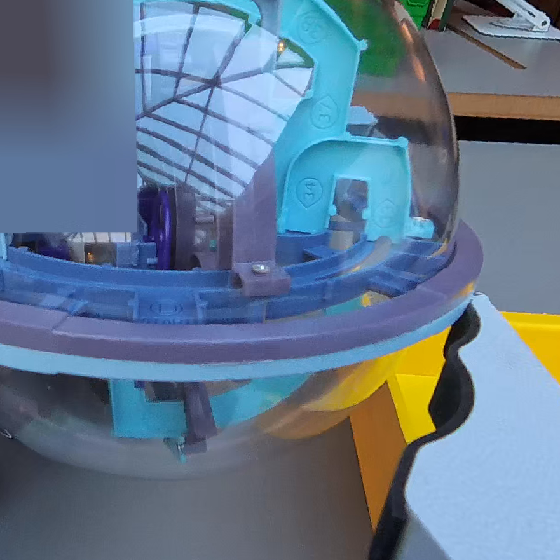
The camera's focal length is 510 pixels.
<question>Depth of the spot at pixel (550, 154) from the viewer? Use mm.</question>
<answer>782 mm</answer>
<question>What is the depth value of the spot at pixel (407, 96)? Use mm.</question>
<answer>119 mm</answer>
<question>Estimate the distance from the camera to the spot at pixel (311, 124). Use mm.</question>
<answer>107 mm</answer>
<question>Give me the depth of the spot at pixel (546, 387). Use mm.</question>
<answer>99 mm</answer>
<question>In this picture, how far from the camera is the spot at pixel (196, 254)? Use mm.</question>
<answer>95 mm</answer>
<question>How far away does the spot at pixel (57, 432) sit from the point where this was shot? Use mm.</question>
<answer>95 mm</answer>
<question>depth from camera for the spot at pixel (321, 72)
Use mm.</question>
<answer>109 mm</answer>
